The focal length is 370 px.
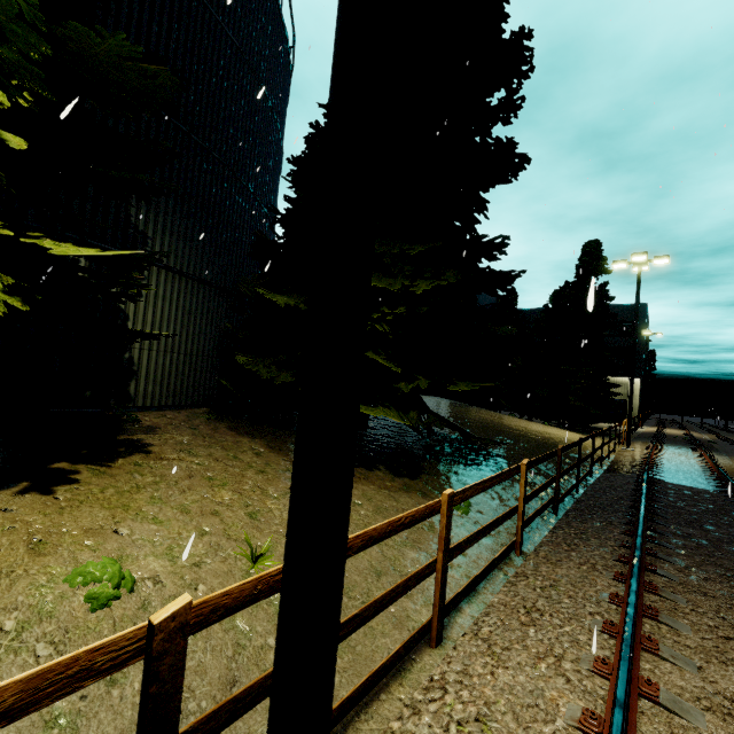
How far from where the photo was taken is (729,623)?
4.00m

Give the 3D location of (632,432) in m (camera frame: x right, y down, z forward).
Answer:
(21.33, 5.30, 29.48)

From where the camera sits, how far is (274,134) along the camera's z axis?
12.1 metres

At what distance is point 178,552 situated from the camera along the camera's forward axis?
3646mm

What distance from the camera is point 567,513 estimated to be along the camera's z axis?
7660 mm

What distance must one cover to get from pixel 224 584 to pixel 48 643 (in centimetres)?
132

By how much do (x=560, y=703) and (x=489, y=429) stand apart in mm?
13173

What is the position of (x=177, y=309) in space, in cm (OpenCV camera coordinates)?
(-428, -131, 827)

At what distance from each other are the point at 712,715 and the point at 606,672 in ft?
2.29

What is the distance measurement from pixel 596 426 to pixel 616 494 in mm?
31168

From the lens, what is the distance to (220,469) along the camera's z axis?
5.75 metres

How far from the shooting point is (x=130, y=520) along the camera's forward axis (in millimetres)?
3869

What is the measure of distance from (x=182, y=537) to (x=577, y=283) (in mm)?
31960

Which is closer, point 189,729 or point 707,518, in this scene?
point 189,729

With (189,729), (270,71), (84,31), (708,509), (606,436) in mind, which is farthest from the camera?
(606,436)

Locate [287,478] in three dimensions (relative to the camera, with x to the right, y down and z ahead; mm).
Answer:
(-1301, 1826, 5992)

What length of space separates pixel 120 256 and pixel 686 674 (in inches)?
272

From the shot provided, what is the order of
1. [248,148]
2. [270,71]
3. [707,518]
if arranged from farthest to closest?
[270,71], [248,148], [707,518]

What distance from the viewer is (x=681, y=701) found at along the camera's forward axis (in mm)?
2834

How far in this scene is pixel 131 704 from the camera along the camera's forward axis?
8.01 feet

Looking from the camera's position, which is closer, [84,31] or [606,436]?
[84,31]

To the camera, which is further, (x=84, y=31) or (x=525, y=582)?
(x=525, y=582)

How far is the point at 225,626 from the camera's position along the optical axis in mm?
3156
